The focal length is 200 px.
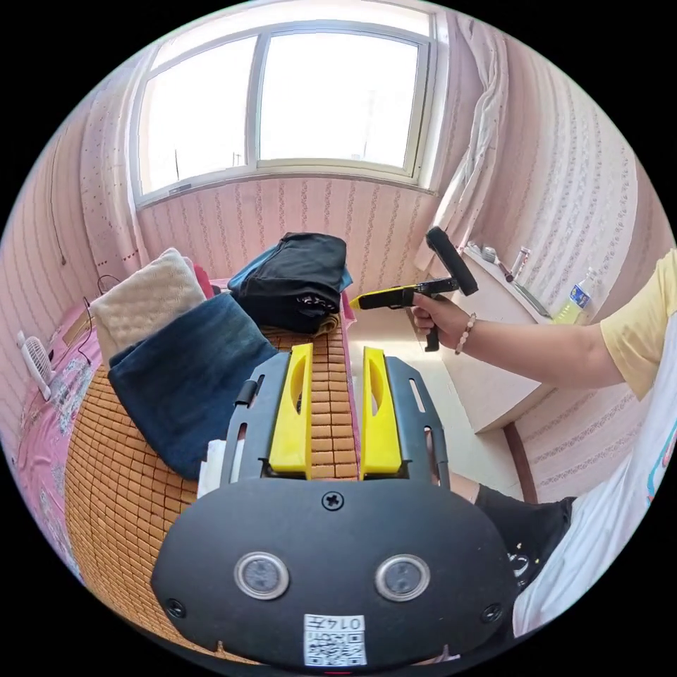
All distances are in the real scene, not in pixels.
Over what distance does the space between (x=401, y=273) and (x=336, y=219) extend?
55.6cm

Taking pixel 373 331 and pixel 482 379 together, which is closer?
pixel 482 379

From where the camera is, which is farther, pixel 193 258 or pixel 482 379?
pixel 193 258

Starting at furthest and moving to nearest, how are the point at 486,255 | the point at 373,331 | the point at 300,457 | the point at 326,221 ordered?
the point at 373,331
the point at 326,221
the point at 486,255
the point at 300,457

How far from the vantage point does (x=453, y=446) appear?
0.79 meters

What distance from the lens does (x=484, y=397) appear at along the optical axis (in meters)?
0.78

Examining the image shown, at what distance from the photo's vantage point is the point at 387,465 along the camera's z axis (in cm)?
6.1

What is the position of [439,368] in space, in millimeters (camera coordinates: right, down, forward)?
(583, 140, 1102)

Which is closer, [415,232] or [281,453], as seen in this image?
[281,453]

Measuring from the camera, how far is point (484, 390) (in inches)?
30.46

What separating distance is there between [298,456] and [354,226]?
119.7cm

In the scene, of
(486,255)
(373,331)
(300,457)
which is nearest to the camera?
(300,457)

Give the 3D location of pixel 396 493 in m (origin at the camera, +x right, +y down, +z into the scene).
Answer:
(0.016, 0.043, 0.047)

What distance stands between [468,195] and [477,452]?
1.25 meters

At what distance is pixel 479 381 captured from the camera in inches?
32.04

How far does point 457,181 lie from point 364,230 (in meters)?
0.58

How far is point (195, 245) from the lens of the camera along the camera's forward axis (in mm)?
987

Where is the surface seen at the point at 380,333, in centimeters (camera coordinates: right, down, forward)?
(25.1, -7.2, 128.9)

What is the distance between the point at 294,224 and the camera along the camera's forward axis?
99.5 cm

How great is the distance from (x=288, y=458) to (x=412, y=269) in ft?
4.51

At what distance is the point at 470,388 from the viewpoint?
2.878ft

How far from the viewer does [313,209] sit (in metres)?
0.94

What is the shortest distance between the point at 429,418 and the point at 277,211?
1.23 metres
